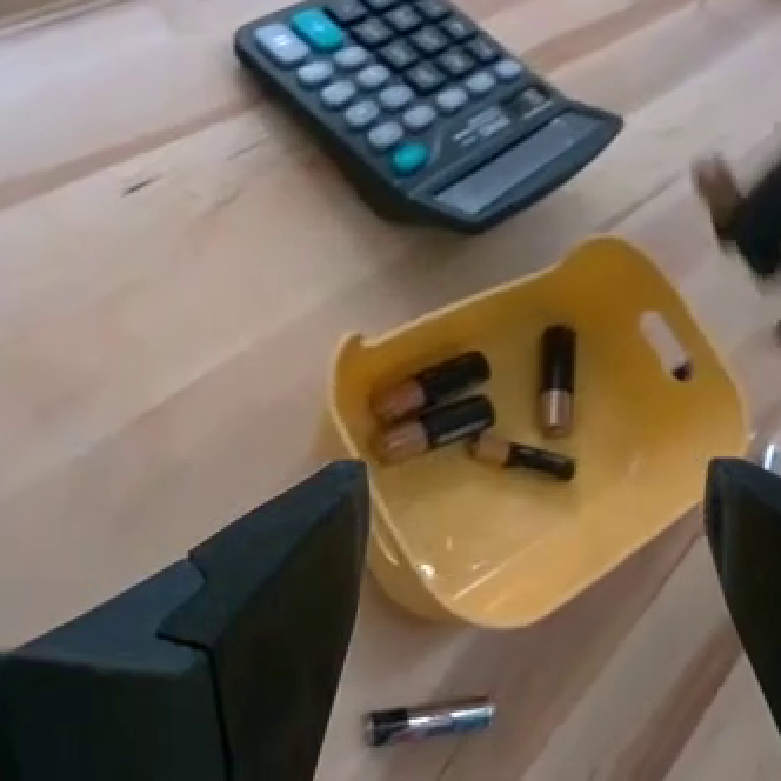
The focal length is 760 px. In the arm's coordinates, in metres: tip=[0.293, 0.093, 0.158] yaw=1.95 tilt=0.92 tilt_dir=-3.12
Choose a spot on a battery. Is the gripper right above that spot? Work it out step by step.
Battery: at (455, 718)
Spot straight below the gripper: (297, 650)
Offset right in the image ≈ 0.054 m
Offset up in the image ≈ -0.019 m
Image right, in the arm's axes = (cos(yaw), sin(yaw)) = (cos(1.95), sin(1.95)) = (-0.370, 0.929)
Image up, in the arm's axes = (-sin(yaw), cos(yaw)) = (-0.929, -0.370)
Move = offset right · image right + offset up · image up = 0.054 · (-0.370, 0.929) + (-0.019) · (-0.929, -0.370) = (-0.002, 0.057) m
Goal = tip + move = (0.293, 0.093) + (-0.002, 0.057) = (0.291, 0.150) m
Distance to move = √((-0.002)² + 0.057²) = 0.057 m
Lined up (within 0.02 m)? 0.057 ≥ 0.02, so no
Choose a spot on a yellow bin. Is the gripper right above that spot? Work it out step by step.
Yellow bin: at (497, 542)
Spot straight below the gripper: (297, 650)
Offset right in the image ≈ 0.072 m
Offset up in the image ≈ 0.043 m
Image right, in the arm's axes = (cos(yaw), sin(yaw)) = (cos(1.95), sin(1.95)) = (-0.370, 0.929)
Image up, in the arm's axes = (-sin(yaw), cos(yaw)) = (-0.929, -0.370)
Move = offset right · image right + offset up · image up = 0.072 · (-0.370, 0.929) + 0.043 · (-0.929, -0.370) = (-0.067, 0.051) m
Goal = tip + move = (0.293, 0.093) + (-0.067, 0.051) = (0.226, 0.144) m
Distance to move = √((-0.067)² + 0.051²) = 0.084 m
Lined up (within 0.02 m)? 0.084 ≥ 0.02, so no
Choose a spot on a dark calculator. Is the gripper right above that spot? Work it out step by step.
Dark calculator: at (455, 137)
Spot straight below the gripper: (297, 650)
Offset right in the image ≈ 0.039 m
Offset up in the image ≈ 0.208 m
Image right, in the arm's axes = (cos(yaw), sin(yaw)) = (cos(1.95), sin(1.95)) = (-0.370, 0.929)
Image up, in the arm's axes = (-sin(yaw), cos(yaw)) = (-0.929, -0.370)
Move = offset right · image right + offset up · image up = 0.039 · (-0.370, 0.929) + 0.208 · (-0.929, -0.370) = (-0.208, -0.041) m
Goal = tip + move = (0.293, 0.093) + (-0.208, -0.041) = (0.085, 0.052) m
Distance to move = √((-0.208)² + (-0.041)²) = 0.212 m
Lined up (within 0.02 m)? 0.212 ≥ 0.02, so no
